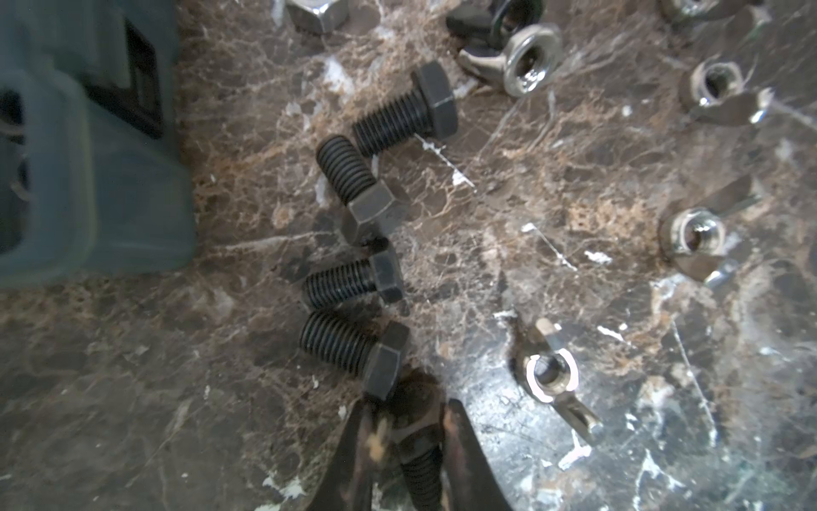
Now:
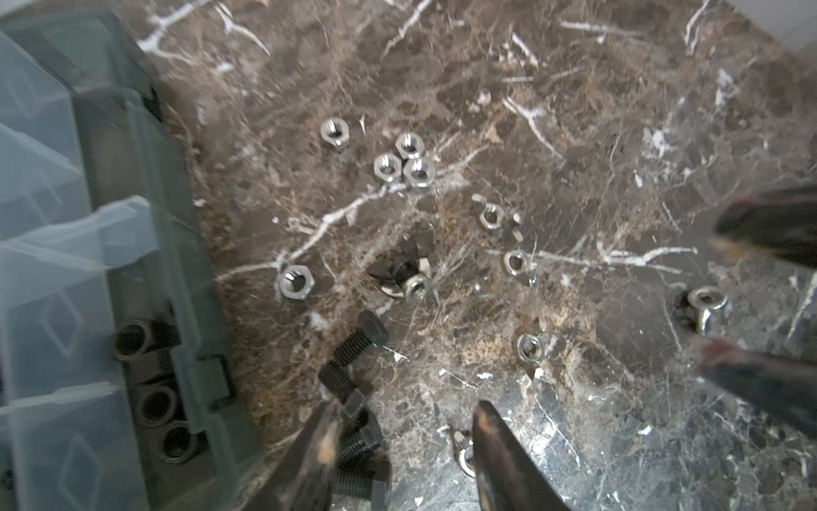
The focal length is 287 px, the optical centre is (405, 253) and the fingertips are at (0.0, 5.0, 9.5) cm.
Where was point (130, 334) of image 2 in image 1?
out of view
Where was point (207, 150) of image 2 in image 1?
out of view
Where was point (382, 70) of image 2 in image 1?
out of view
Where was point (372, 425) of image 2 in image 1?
[392, 258]
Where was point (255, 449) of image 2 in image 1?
[183, 234]
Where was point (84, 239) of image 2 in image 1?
out of view
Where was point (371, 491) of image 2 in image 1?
[369, 361]
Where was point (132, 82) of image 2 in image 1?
out of view
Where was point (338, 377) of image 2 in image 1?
[350, 160]
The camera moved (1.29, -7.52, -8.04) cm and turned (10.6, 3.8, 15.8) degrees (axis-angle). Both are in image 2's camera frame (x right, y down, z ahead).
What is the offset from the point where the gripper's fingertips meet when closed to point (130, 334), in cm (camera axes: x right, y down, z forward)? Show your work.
Match in image 1: out of view, so can't triangulate
Depth by eye ≈ 17.2 cm
Right of the camera ≈ -16.6 cm
Down from the camera ≈ 4.5 cm
Offset = (right, down, depth) - fingertips = (-16.6, 4.5, 17.2) - (0.0, 5.0, 9.5) = (-16.6, -0.5, 7.7) cm
Would closing now pinch that exact spot? no
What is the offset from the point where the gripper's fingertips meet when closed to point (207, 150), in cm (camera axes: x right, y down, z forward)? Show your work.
Match in image 1: out of view, so can't triangulate
Depth by eye ≈ 22.1 cm
Right of the camera ≈ -15.3 cm
Down from the camera ≈ -7.4 cm
Offset = (right, down, depth) - fingertips = (-15.3, -7.4, 22.1) - (0.0, 5.0, 9.5) = (-15.3, -12.4, 12.6) cm
Would closing now pinch that exact spot? no
